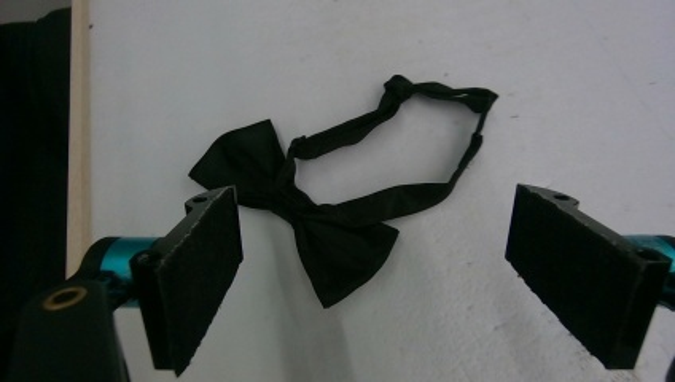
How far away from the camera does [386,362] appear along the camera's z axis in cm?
14.5

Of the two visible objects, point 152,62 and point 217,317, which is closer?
point 217,317

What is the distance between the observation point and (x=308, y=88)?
19.5 centimetres

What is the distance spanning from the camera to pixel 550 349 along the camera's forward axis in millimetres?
147

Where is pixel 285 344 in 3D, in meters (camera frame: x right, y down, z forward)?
(-0.022, 0.066, 0.147)

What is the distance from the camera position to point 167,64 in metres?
0.200

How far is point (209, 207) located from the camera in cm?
8.8

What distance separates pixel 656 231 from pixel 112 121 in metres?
0.284

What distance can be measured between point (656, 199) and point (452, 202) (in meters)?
0.104

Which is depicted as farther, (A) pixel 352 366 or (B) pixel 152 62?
(B) pixel 152 62

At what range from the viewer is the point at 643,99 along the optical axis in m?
0.195

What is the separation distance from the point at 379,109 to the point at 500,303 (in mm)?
109

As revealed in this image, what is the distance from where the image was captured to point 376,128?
18.6 cm

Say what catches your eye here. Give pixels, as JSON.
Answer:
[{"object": "bow tie", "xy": [319, 218]}]

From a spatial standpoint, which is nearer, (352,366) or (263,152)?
(352,366)

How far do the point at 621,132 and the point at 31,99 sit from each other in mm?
488

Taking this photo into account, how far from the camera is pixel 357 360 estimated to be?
0.145 meters

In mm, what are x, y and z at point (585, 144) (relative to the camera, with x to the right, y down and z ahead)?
(132, -25, 184)
